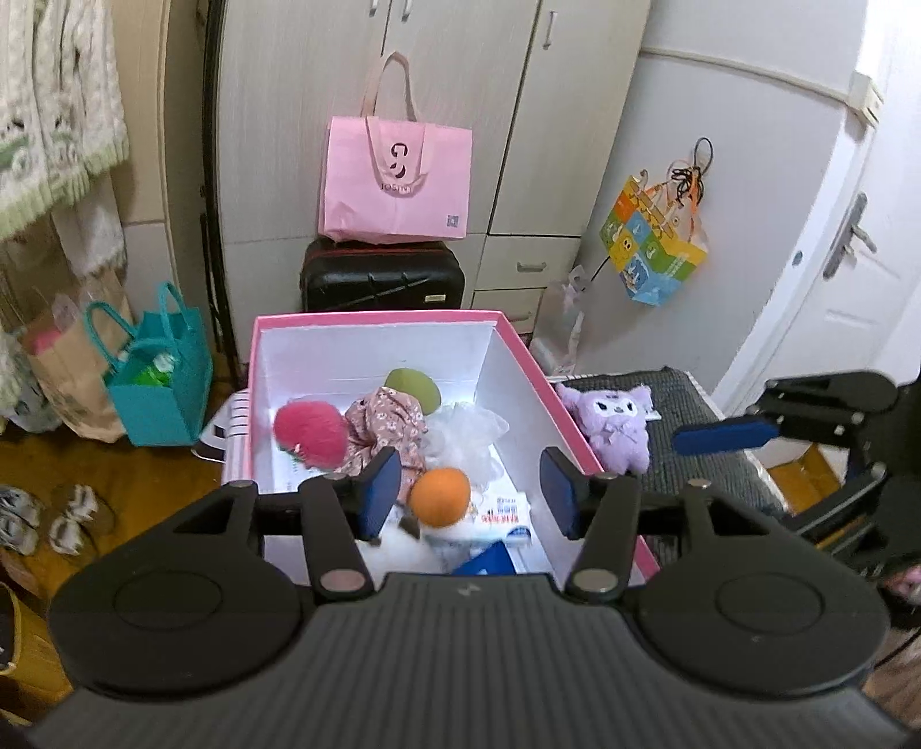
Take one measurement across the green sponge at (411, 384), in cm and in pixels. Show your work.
Physical span ≈ 5.1 cm
Endpoints: (392, 370), (440, 405)
Apparent span = √((440 − 392)² + (405 − 370)²) = 59 px
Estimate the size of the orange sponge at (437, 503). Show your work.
Physical span ≈ 4.4 cm
Endpoints: (432, 528), (446, 466)
Apparent span = √((446 − 432)² + (528 − 466)²) = 64 px
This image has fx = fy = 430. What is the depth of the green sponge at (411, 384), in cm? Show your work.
Distance from the camera = focal length × physical span ÷ apparent span = 430 × 5.1 ÷ 59 = 37.2 cm
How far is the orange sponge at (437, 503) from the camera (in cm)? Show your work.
Distance from the camera = focal length × physical span ÷ apparent span = 430 × 4.4 ÷ 64 = 29.6 cm
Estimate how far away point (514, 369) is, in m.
0.345
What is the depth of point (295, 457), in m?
0.318
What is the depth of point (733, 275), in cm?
79.7
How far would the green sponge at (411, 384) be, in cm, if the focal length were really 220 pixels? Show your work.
Distance from the camera = focal length × physical span ÷ apparent span = 220 × 5.1 ÷ 59 = 19.0 cm
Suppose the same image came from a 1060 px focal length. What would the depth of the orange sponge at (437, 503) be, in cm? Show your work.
Distance from the camera = focal length × physical span ÷ apparent span = 1060 × 4.4 ÷ 64 = 72.9 cm
